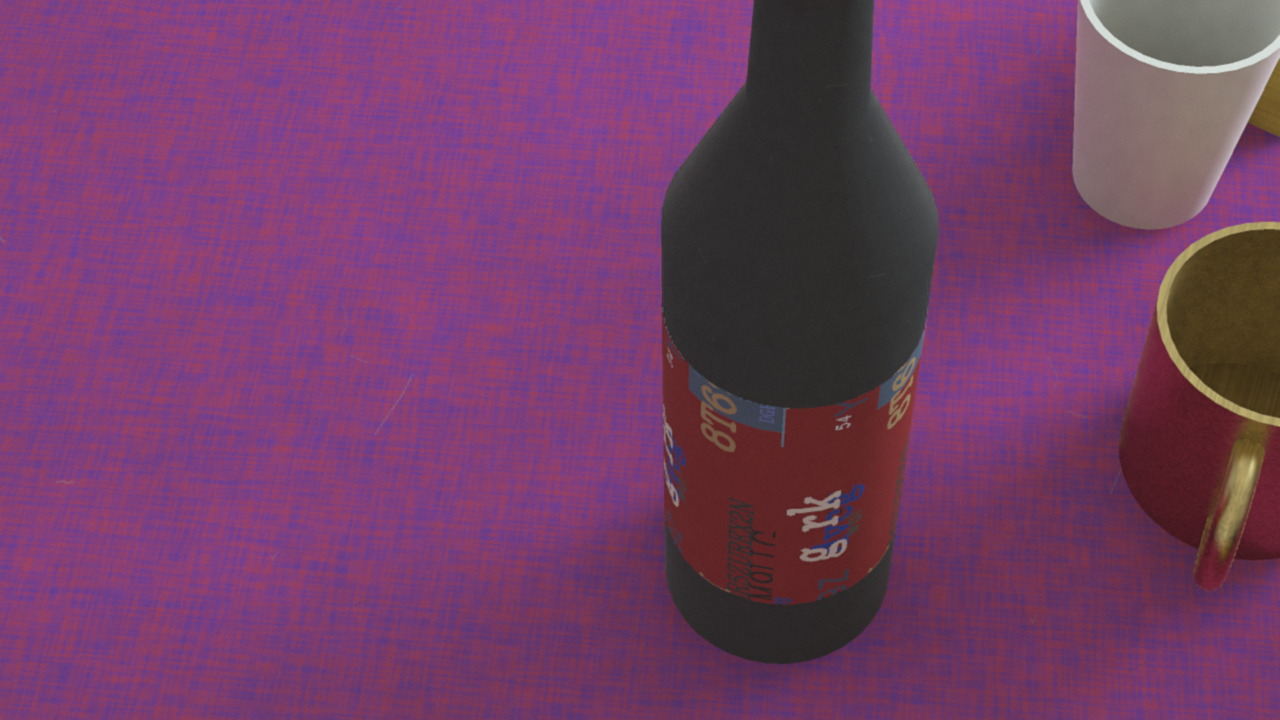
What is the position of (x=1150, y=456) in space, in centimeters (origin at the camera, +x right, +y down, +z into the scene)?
(17.1, 3.2, 77.8)

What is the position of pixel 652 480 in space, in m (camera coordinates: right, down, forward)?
(0.004, 0.042, 0.809)

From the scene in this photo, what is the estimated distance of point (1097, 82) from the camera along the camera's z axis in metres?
0.816

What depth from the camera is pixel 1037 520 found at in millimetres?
797

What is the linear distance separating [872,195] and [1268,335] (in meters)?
0.267

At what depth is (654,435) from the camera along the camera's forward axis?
82.0 centimetres

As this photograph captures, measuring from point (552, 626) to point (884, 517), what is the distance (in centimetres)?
12.6

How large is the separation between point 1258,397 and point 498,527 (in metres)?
0.271

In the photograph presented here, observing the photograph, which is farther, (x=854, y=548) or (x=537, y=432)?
(x=537, y=432)

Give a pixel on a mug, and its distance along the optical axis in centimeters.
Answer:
(1199, 427), 74.2 centimeters

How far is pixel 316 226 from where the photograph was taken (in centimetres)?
87.7

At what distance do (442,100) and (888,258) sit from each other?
340 mm

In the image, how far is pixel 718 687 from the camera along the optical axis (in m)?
0.762

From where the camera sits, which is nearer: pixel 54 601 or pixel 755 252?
pixel 755 252

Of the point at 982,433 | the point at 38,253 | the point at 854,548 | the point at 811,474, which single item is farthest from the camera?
the point at 38,253

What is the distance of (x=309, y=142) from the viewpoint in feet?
2.955

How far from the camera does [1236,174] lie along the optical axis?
2.902 ft

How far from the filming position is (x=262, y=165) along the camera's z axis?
894mm
